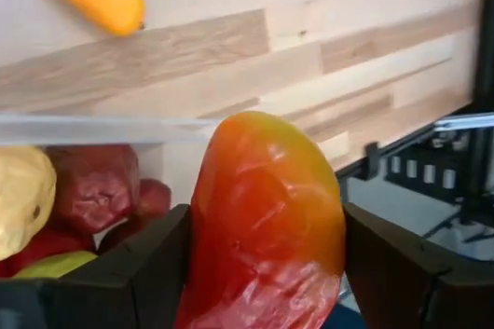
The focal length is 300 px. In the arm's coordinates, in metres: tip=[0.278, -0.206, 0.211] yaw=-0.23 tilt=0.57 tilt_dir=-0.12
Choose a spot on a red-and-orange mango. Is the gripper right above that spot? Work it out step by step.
Red-and-orange mango: at (264, 221)
Where the gripper would land: (265, 217)
Error right in the image ~ -0.012 m
Error up in the image ~ 0.007 m
Image right, in the arm's axes = (cos(yaw), sin(yaw)) = (cos(-0.23), sin(-0.23)) = (0.974, -0.228)
Image up, in the arm's axes = (-sin(yaw), cos(yaw)) = (0.228, 0.974)
Move = error right * image right + error up * image up = -0.012 * (0.974, -0.228) + 0.007 * (0.228, 0.974) = (-0.010, 0.010) m
Target = tip + move = (0.278, -0.206) + (-0.010, 0.010) = (0.268, -0.196) m
Distance to move = sqrt((-0.010)**2 + 0.010**2) = 0.014 m
Lined up (within 0.02 m)? 0.014 < 0.02, so yes
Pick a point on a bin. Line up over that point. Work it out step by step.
Bin: at (78, 130)
Where the gripper would land: (265, 217)
Error right in the image ~ -0.040 m
Error up in the image ~ 0.002 m
Image right, in the arm's axes = (cos(yaw), sin(yaw)) = (cos(-0.23), sin(-0.23)) = (0.974, -0.228)
Image up, in the arm's axes = (-sin(yaw), cos(yaw)) = (0.228, 0.974)
Move = error right * image right + error up * image up = -0.040 * (0.974, -0.228) + 0.002 * (0.228, 0.974) = (-0.039, 0.011) m
Target = tip + move = (0.278, -0.206) + (-0.039, 0.011) = (0.239, -0.195) m
Distance to move = sqrt((-0.039)**2 + 0.011**2) = 0.041 m
Lined up to begin with (within 0.02 m)? 0.041 >= 0.02, so no
